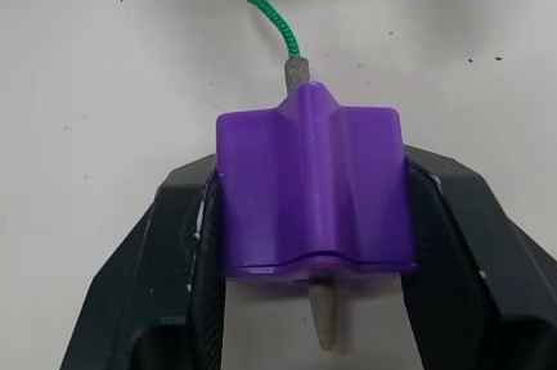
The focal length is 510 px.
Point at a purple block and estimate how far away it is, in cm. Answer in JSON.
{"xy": [310, 167], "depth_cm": 7.5}
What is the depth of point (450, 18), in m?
0.119
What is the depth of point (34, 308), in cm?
10.0
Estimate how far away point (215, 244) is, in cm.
7.6
